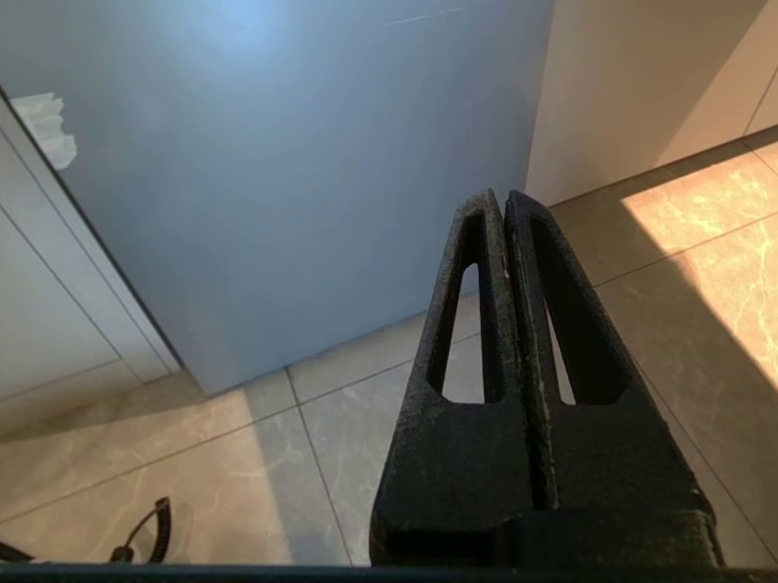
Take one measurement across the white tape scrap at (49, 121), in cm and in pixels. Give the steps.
Physical size ≈ 7.9 cm
Opposite edges: (31, 95), (74, 159)
Size in pixels = √((74 - 31)² + (159 - 95)²) = 77 px
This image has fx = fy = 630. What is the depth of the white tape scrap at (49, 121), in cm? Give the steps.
Depth = focal length · physical size / size in pixels = 630 · 7.9 / 77 = 64.6 cm
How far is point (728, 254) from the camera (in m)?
1.364
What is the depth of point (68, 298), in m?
0.930
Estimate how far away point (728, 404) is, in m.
1.167
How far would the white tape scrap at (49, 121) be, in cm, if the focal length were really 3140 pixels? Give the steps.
Depth = focal length · physical size / size in pixels = 3140 · 7.9 / 77 = 322.2 cm
